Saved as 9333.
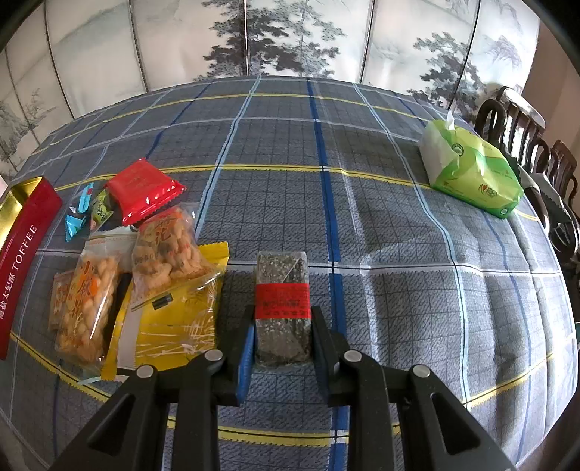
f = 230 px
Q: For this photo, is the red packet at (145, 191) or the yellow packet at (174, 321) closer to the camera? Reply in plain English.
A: That's the yellow packet.
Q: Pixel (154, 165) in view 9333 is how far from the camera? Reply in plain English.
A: It's 220 mm away.
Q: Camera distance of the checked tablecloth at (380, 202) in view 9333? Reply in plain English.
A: That's 195 mm.
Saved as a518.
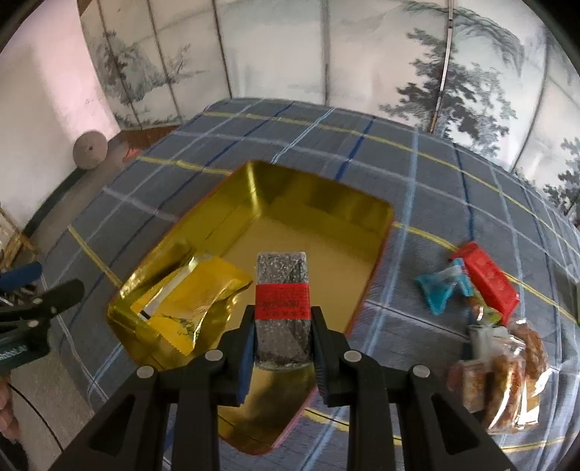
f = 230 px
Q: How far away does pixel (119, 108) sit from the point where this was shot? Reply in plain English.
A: About 1346 mm.
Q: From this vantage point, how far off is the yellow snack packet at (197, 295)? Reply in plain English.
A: 183 mm, roughly.
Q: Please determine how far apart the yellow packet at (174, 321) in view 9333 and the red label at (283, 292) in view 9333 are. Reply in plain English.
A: Just about 60 mm.
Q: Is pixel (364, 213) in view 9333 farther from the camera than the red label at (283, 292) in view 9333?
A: yep
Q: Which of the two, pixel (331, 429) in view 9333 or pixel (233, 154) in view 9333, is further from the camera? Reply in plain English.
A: I think pixel (233, 154) in view 9333.
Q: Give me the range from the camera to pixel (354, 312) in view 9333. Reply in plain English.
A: Roughly 134 mm.
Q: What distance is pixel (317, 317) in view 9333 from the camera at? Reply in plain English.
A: That's 102 mm.
